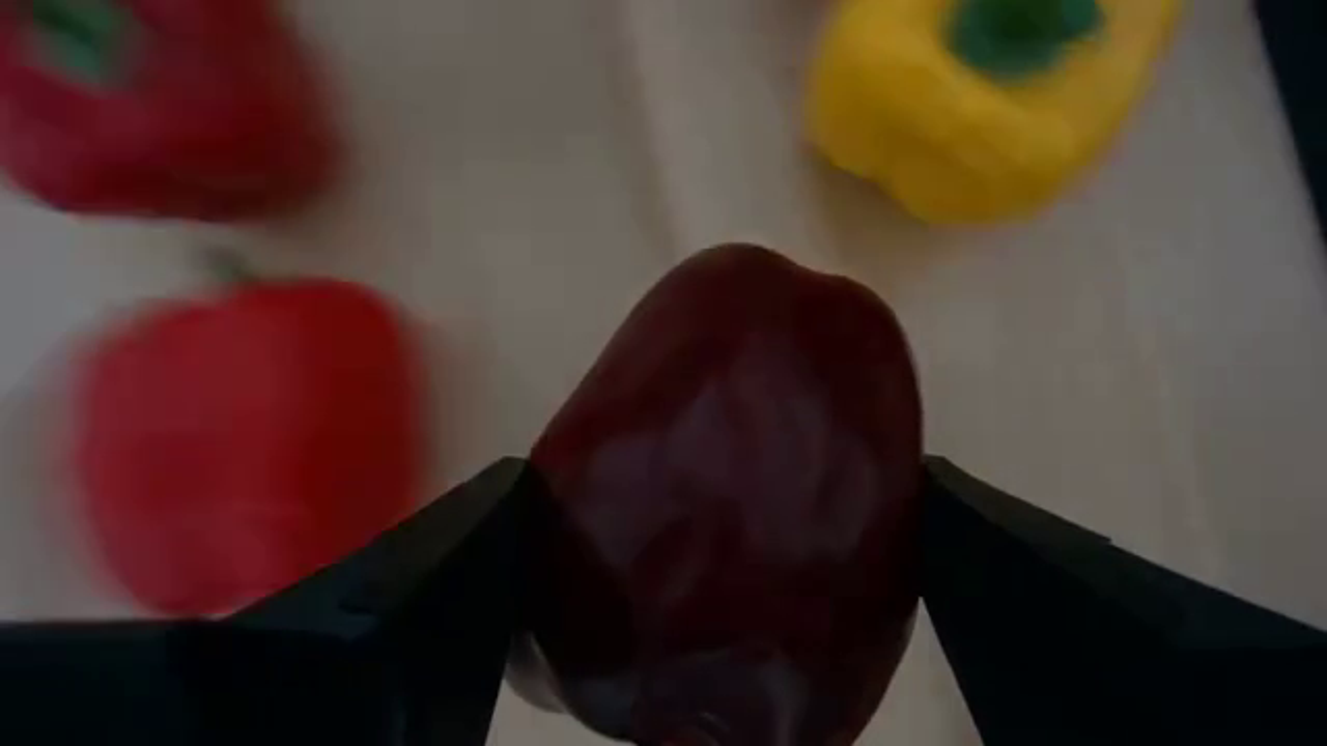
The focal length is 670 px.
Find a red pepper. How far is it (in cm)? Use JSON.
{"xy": [726, 583], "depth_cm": 8.3}
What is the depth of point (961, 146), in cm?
15.2
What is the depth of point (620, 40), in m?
0.218
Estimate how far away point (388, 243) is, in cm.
21.4
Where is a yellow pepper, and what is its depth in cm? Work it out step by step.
Pixel: (975, 92)
Endpoints: (809, 111), (1126, 111)
Apparent span = 1126 - 809 = 317 px
Real span ≈ 7.2 cm
Depth = focal length × real span / apparent span = 670 × 7.2 / 317 = 15.2 cm
